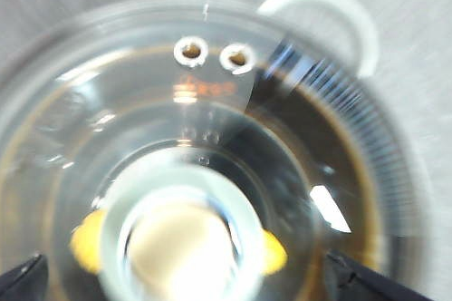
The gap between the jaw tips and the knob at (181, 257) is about 2 cm.
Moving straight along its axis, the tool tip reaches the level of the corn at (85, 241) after 12 cm.
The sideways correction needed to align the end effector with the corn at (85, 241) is 6 cm to the left.
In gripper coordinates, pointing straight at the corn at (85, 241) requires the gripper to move down.
